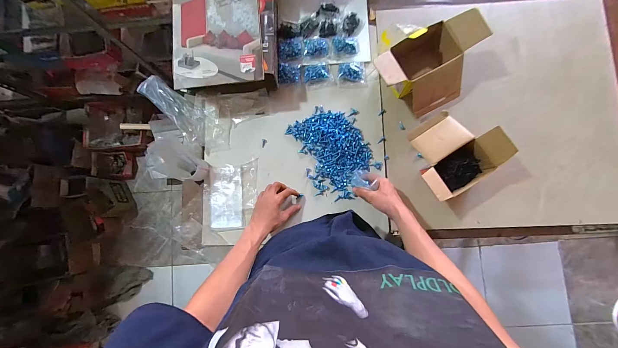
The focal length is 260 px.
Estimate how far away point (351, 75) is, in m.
0.68
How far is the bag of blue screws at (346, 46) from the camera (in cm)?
69.5
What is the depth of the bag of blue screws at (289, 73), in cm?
69.2
